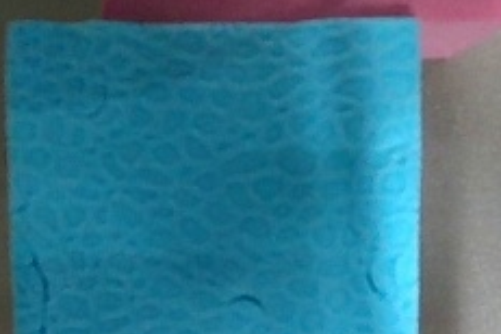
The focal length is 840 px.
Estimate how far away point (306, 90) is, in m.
0.116
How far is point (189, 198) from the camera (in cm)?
11.7
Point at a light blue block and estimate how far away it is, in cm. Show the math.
Location: (215, 178)
Opposite edges: (14, 226), (417, 226)
Size in the image = 417 - 14 = 403 px
True size ~ 5.7 cm
Distance = focal length * true size / size in the image = 840 * 5.7 / 403 = 11.9 cm
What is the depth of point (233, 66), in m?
0.117
